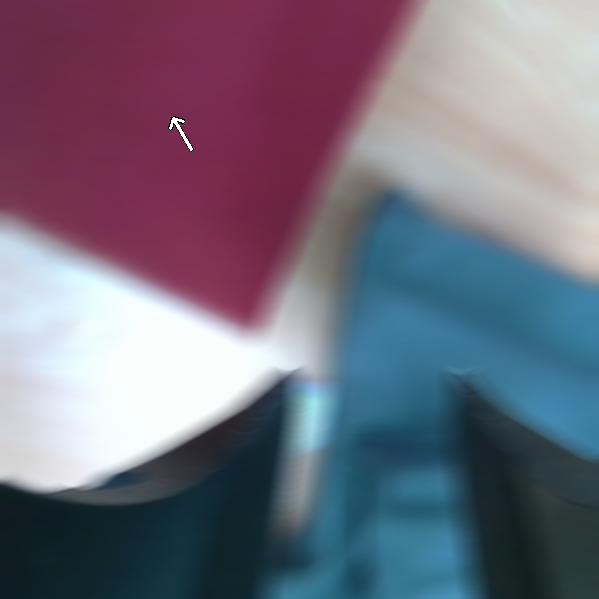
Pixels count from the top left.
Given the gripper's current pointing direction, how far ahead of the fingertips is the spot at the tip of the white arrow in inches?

2.4

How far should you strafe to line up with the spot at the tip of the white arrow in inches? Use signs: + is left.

+2.4

